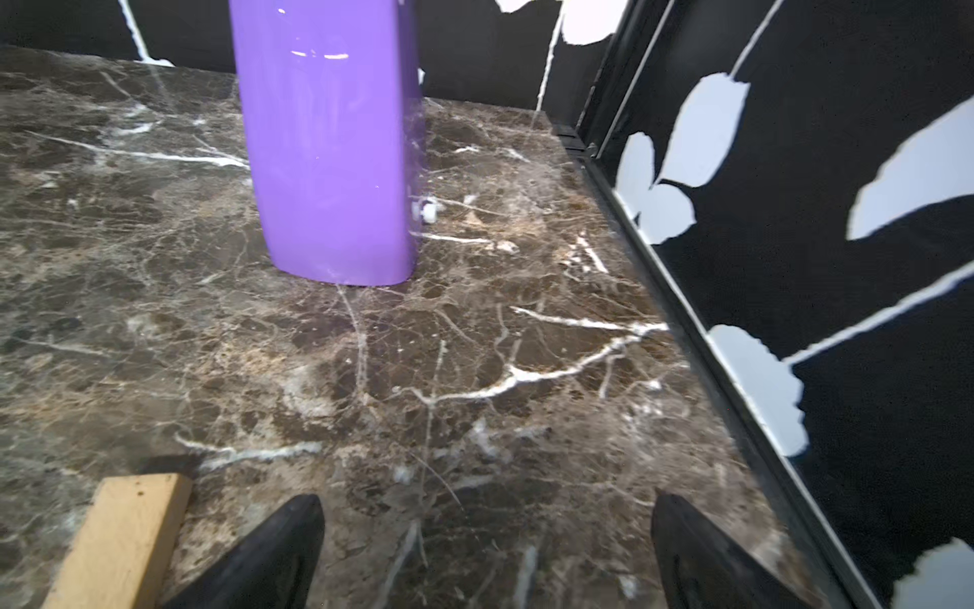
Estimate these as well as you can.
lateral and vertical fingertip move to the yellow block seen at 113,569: Left: 13 cm; down: 4 cm.
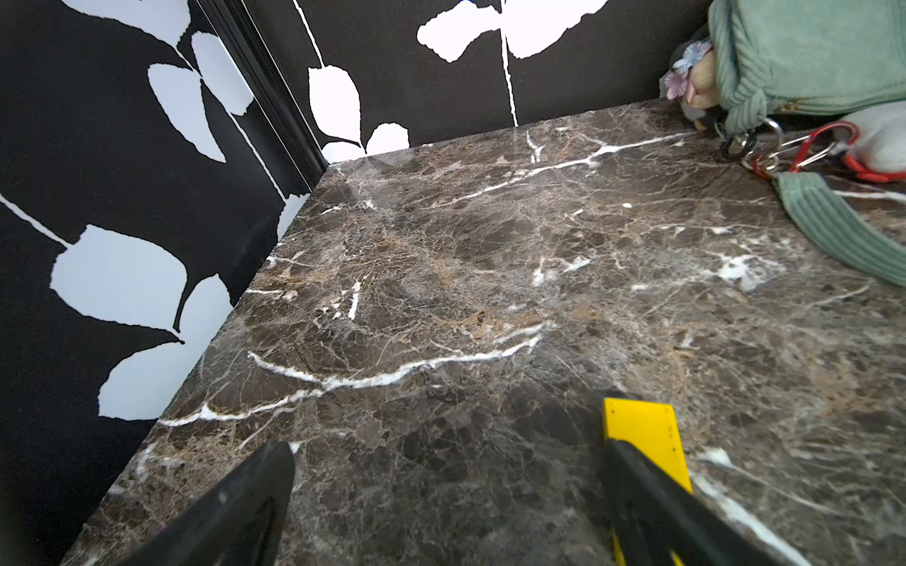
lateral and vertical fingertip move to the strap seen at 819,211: Right: 24 cm; up: 3 cm.
